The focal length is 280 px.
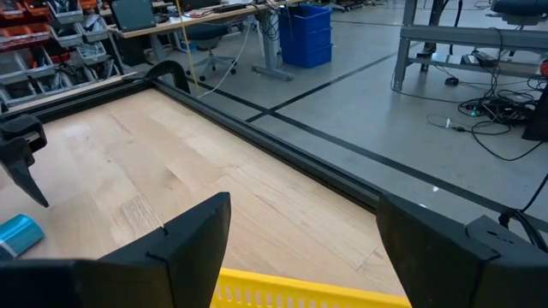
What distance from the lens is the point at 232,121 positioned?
1.473ft

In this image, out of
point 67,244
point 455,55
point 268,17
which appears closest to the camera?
point 67,244

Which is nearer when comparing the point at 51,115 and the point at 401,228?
the point at 401,228

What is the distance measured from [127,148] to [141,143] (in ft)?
0.074

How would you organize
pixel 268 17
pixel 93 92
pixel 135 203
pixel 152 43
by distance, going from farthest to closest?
pixel 268 17 > pixel 152 43 > pixel 93 92 > pixel 135 203

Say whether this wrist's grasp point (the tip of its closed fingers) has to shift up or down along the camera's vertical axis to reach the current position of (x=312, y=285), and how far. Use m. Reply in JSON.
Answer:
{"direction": "down", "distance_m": 0.058}

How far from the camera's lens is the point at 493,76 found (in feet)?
7.652

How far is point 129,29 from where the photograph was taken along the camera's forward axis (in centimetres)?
196.2

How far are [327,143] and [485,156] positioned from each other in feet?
3.207

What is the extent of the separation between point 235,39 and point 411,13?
8.617 feet

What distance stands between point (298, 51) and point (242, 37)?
136.8 cm

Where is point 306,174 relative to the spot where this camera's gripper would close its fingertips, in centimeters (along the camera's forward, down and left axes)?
(22.7, 0.2, -2.8)

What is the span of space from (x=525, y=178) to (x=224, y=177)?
6.073ft

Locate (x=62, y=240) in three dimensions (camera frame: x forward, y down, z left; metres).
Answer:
(0.290, 0.088, 0.223)

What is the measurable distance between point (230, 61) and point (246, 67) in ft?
0.742

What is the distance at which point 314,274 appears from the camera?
0.761 feet

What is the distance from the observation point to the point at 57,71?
184.1 cm

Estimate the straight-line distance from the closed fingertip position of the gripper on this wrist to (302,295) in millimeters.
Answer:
88

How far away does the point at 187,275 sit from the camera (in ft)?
0.225

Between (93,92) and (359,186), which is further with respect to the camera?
(93,92)

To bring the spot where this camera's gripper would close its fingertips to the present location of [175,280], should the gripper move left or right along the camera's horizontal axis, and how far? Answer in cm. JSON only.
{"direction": "left", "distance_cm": 3.3}

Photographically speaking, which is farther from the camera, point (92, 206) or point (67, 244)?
point (92, 206)

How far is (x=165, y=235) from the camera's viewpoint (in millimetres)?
69

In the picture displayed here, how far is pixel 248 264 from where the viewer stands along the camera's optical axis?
246 mm

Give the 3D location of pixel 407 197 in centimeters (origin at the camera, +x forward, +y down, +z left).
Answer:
(149.2, 21.5, -71.0)

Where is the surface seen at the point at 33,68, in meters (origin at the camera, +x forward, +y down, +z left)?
(1.743, -0.559, 1.525)

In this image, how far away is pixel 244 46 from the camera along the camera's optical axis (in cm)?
391.2
